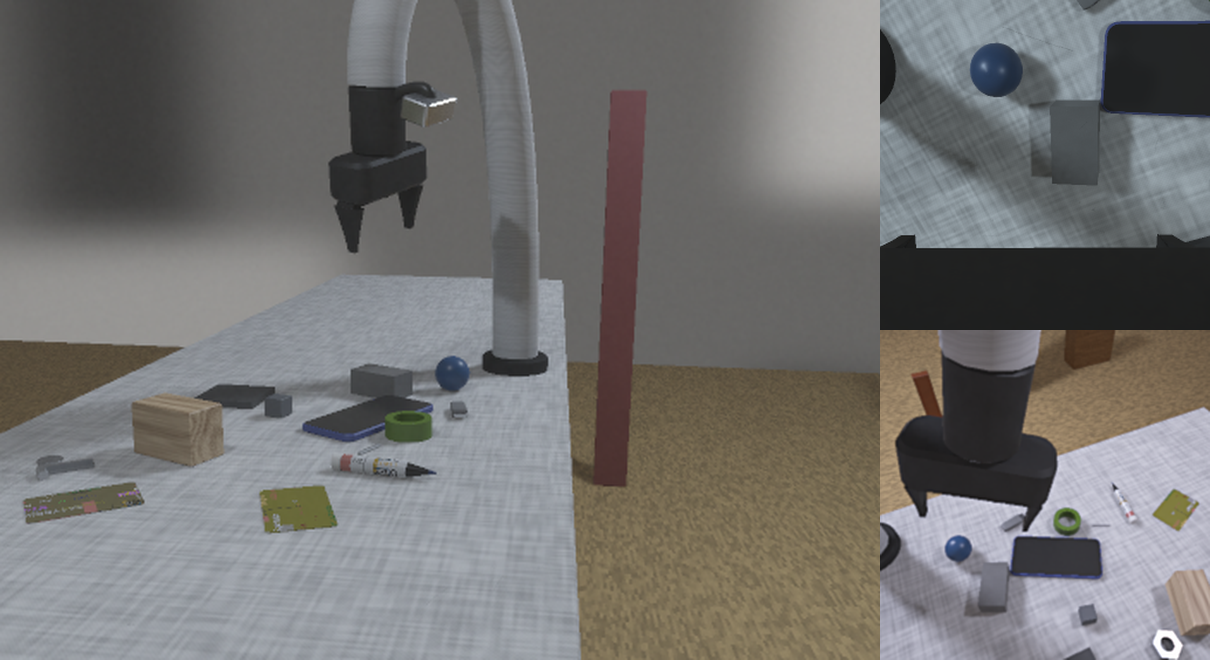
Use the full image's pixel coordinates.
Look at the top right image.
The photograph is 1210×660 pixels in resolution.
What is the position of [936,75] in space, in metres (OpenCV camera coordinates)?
(-0.099, -0.081, 0.333)

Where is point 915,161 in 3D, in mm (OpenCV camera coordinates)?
(-130, -3, 367)

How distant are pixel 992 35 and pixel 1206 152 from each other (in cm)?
20.3

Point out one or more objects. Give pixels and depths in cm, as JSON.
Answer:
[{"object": "phone", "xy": [1209, 68], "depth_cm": 28.3}, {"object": "block", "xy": [1075, 141], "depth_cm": 29.8}, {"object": "ball", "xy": [996, 69], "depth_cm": 27.9}]

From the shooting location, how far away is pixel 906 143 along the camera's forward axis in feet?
1.187

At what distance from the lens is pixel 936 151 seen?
1.176ft

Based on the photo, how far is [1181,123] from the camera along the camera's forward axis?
1.010 feet

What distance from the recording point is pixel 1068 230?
0.360 metres

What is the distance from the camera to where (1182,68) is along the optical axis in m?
0.286

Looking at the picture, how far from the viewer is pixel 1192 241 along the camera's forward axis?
338mm

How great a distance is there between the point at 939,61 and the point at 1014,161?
113mm

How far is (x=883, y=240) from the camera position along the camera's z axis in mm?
408

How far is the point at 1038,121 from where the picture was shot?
32.9 cm
